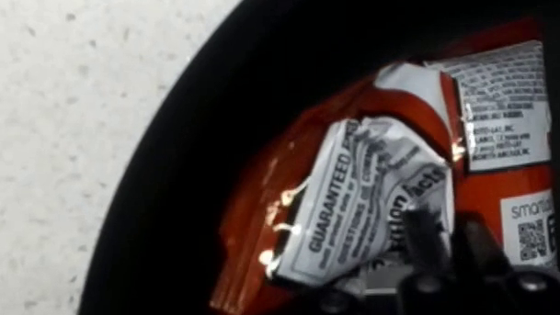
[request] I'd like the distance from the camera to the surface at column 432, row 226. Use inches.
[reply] ~6.1 inches
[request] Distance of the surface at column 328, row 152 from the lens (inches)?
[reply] ~6.3 inches
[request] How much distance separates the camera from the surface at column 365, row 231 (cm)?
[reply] ~16.0 centimeters
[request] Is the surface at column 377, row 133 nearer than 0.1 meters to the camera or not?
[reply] No
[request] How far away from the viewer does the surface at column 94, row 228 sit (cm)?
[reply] ~20.4 centimeters
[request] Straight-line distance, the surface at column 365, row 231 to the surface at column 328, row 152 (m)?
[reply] ~0.021 meters
